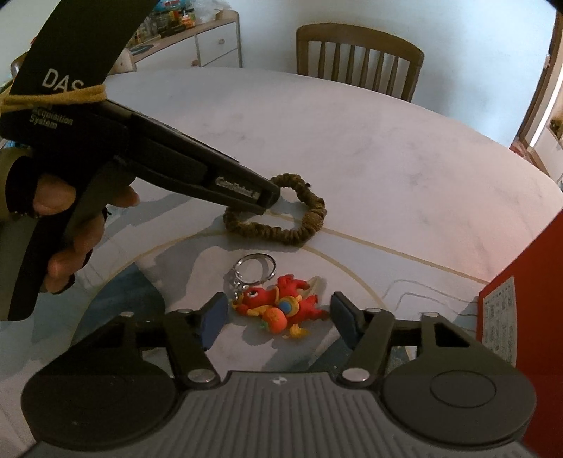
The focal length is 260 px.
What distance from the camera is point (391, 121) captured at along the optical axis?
270 millimetres

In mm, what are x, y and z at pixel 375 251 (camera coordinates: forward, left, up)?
(172, -65, -10)

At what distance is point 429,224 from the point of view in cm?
18.5

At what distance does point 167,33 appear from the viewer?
610mm

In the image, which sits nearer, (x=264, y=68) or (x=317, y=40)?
(x=317, y=40)

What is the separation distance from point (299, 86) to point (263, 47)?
0.801 m

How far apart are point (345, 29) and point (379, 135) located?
70.5 centimetres

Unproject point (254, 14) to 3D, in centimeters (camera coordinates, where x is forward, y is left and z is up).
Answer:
(76.0, 9.7, 87.1)

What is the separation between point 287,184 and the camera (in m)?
0.198

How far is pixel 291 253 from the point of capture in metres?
0.174

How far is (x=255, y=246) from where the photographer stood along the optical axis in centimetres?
17.7

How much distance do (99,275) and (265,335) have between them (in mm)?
132

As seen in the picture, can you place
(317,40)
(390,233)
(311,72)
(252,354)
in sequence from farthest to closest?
(311,72)
(317,40)
(390,233)
(252,354)

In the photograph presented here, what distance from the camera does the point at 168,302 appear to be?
153 millimetres

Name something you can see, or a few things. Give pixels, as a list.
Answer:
- tall red box [520, 299]
- silver ring [255, 266]

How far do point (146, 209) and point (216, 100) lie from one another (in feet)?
0.618

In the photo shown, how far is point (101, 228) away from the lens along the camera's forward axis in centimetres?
10.5

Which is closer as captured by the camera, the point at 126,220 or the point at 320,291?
the point at 320,291
